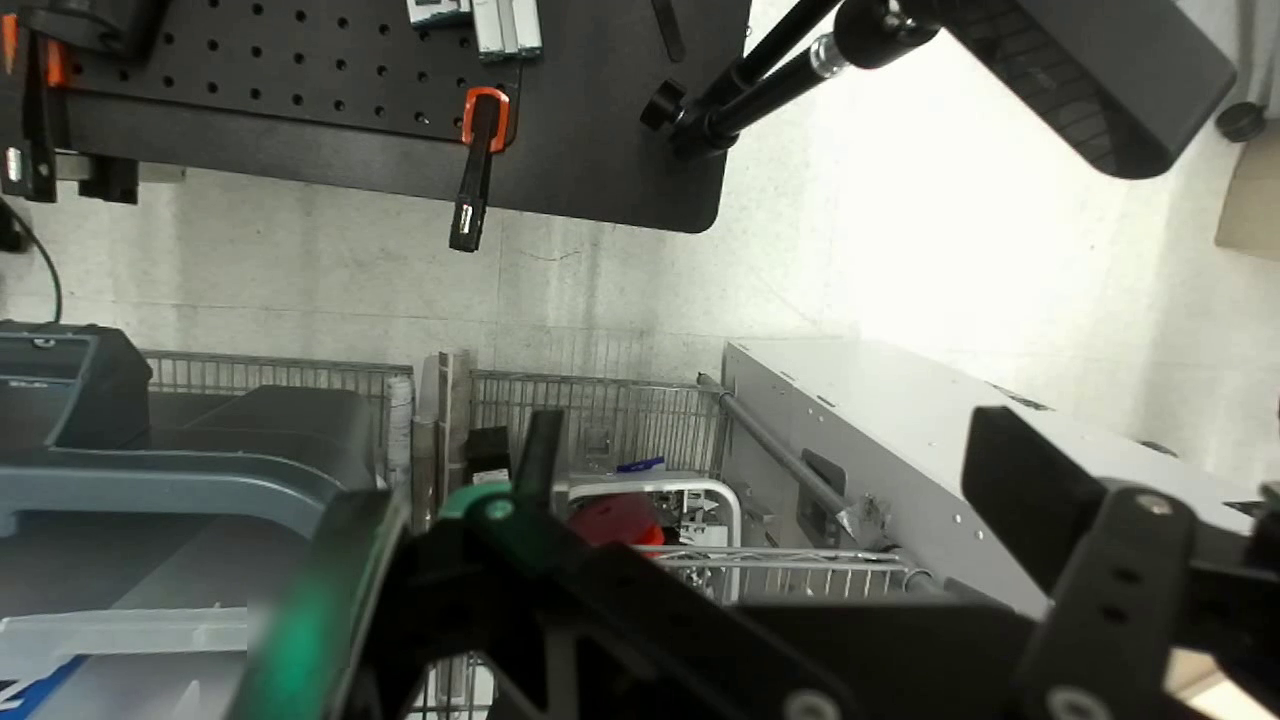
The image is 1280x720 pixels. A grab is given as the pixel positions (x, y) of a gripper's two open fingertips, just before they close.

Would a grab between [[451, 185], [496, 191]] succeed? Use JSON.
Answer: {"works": true}

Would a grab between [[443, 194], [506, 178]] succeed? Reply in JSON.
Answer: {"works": true}

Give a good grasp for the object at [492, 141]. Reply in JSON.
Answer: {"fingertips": [[451, 164], [505, 174]]}

